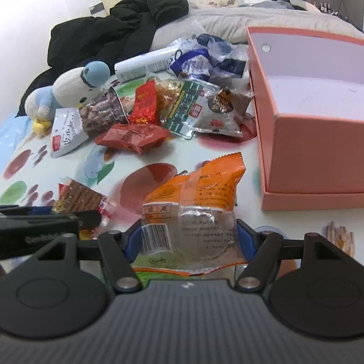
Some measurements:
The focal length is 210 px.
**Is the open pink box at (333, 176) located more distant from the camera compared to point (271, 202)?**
no

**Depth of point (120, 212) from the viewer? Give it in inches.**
Maybe 9.7 in.

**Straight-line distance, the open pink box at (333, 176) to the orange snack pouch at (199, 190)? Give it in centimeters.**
Approximately 12.1 cm.

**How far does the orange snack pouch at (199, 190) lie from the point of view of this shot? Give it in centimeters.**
About 12.9 cm.

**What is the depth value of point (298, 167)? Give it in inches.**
That's 5.8 in.

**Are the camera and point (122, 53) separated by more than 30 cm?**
yes

